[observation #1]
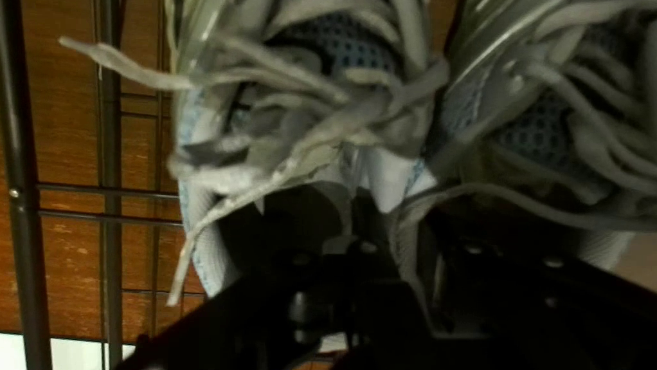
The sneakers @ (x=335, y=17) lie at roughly 13.4 centimeters from the camera.
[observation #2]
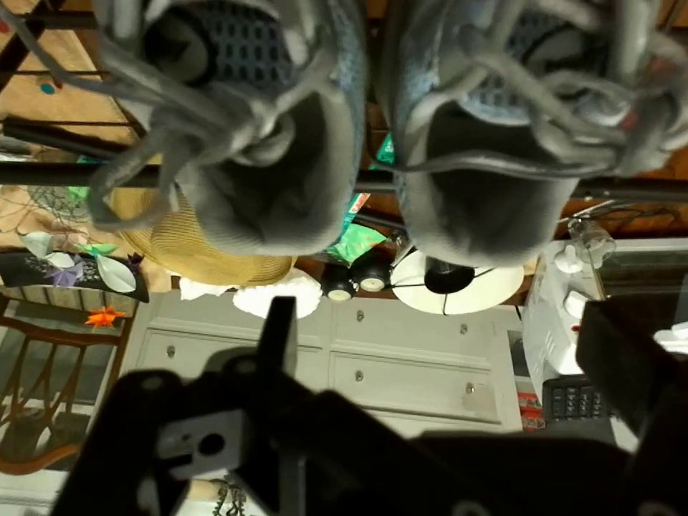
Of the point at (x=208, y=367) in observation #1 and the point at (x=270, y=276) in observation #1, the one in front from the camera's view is the point at (x=208, y=367) in observation #1.
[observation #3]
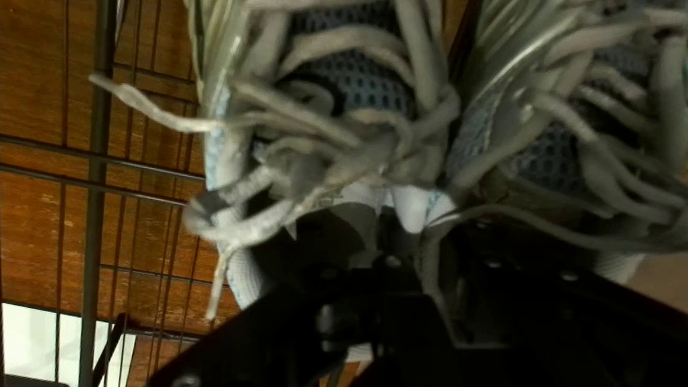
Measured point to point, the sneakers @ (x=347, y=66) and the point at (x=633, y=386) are 10.7 centimeters apart.
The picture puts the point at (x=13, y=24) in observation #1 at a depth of 21.0 centimeters.
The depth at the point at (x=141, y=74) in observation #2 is 12.4 centimeters.
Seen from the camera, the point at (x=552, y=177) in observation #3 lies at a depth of 14.2 centimeters.
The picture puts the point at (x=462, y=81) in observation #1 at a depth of 14.3 centimeters.
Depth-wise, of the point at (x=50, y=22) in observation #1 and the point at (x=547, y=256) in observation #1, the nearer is the point at (x=547, y=256) in observation #1.
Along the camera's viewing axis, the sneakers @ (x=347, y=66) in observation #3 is 13.2 centimeters out.
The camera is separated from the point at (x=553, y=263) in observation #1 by 12.1 centimeters.
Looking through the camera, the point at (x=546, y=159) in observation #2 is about 15.5 centimeters away.
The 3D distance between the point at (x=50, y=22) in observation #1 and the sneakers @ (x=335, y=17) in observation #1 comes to 48.0 centimeters.
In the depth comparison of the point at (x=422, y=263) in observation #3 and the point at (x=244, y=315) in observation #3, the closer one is the point at (x=244, y=315) in observation #3.
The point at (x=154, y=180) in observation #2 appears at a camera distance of 30.5 centimeters.
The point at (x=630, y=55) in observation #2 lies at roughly 12.7 centimeters from the camera.
